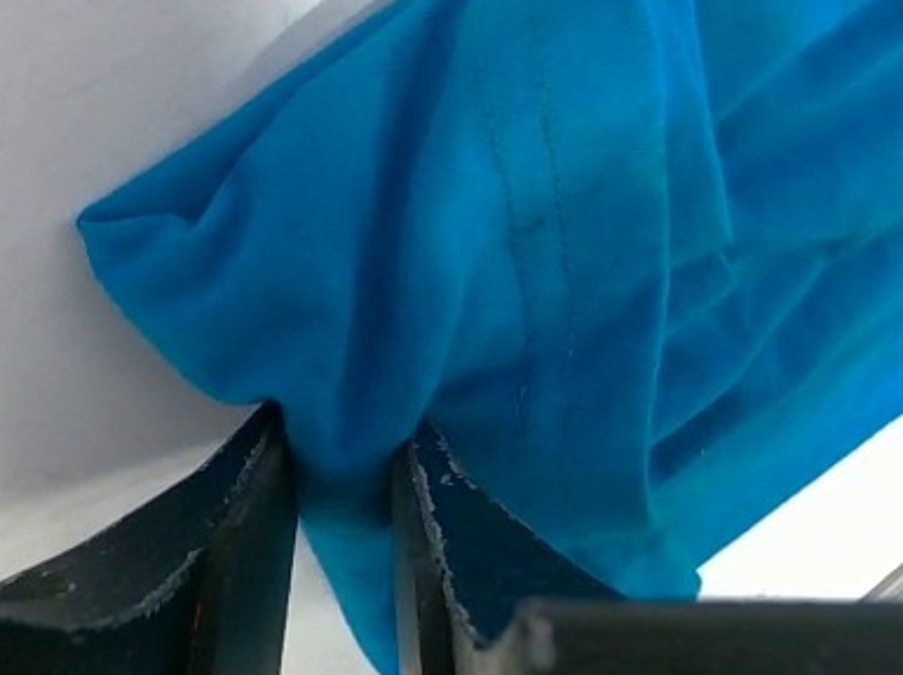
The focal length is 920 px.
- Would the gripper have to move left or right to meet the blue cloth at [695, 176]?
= right
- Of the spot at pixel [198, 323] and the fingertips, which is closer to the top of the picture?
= the spot at pixel [198, 323]
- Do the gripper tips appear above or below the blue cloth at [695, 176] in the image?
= below
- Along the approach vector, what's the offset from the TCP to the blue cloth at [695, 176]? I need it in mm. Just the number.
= 27
